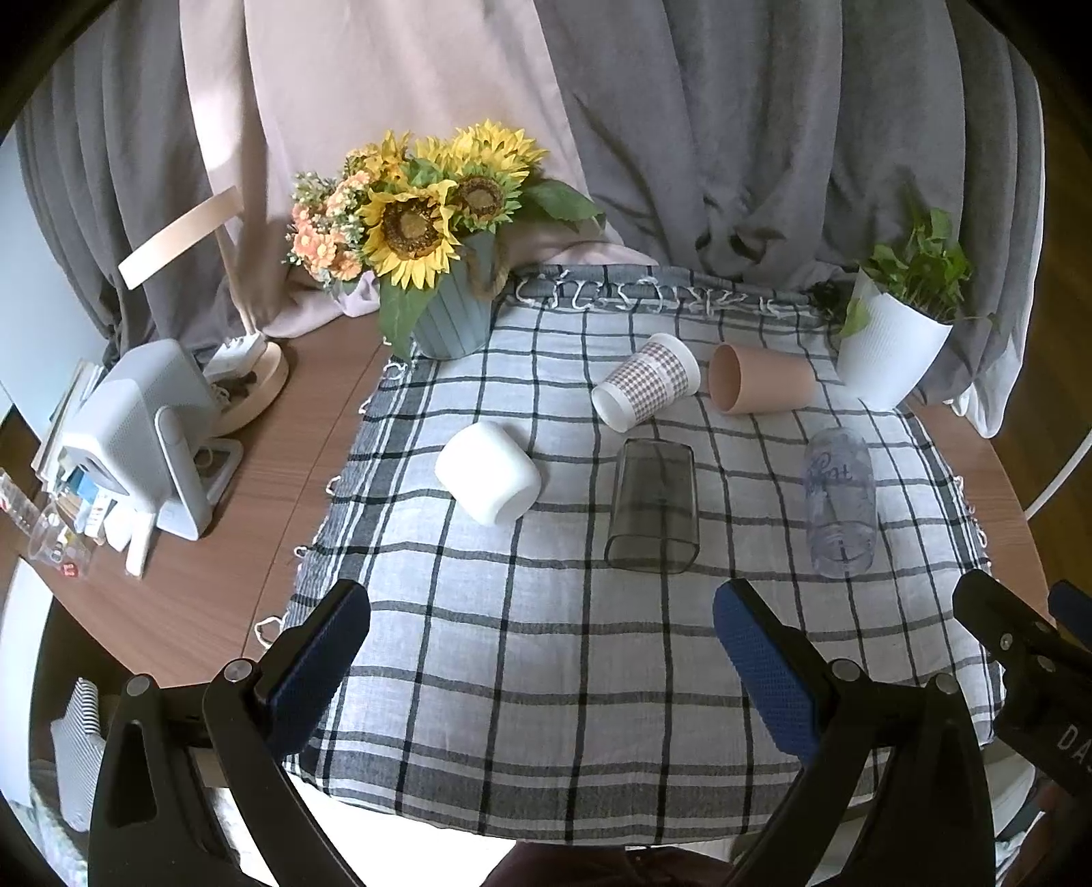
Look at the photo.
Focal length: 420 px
Operator: Imagine looking back at the camera from the far side of the scene. Would the houndstooth paper cup at pixel (645, 381) be on your left or right compared to the green plant at pixel (887, 348)?
A. left
B. right
Robot: B.
Operator: Which half of the photo could be discarded by mistake without losing the green plant at pixel (887, 348), left or right?
A. left
B. right
Robot: A.
Operator: If the camera swivels sideways, in which direction, right or left, is the tan cup at pixel (759, 379) lost before it is ever centred?
A. right
B. left
Robot: B.
